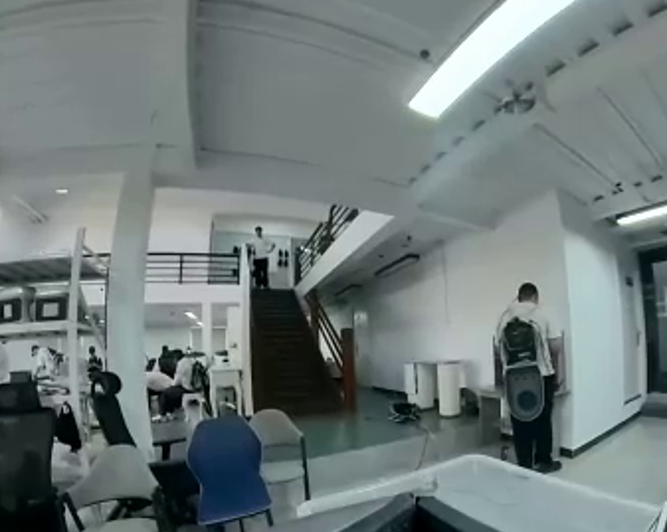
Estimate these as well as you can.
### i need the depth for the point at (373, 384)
5.81 meters

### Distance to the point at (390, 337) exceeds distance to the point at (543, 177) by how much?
2.78 meters

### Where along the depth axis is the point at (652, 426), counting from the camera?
2.00 meters

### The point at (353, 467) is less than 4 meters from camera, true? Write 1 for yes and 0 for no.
1

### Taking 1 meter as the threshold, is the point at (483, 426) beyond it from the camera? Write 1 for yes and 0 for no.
1

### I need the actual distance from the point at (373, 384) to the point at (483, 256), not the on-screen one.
3.67 meters

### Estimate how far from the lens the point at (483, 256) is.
3.49 meters

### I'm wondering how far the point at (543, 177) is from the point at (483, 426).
2.74 meters

